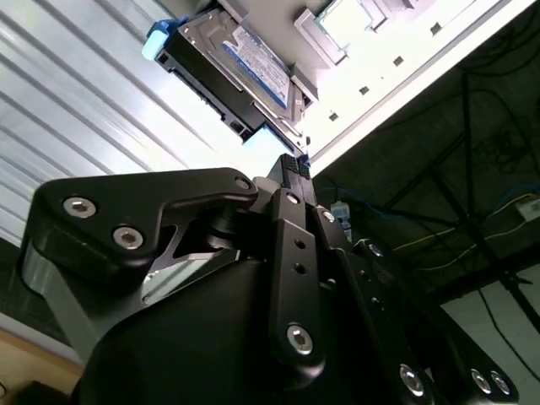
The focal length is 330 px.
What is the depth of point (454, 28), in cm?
29.9
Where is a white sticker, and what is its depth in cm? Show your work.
Location: (259, 62)
Opposite edges: (233, 34), (288, 92)
Size in the image = sqrt((288 - 233)^2 + (92 - 34)^2) = 80 px
True size: about 5.7 cm
Distance = focal length * true size / size in the image = 330 * 5.7 / 80 = 23.5 cm
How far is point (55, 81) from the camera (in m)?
0.348
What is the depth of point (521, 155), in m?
1.225
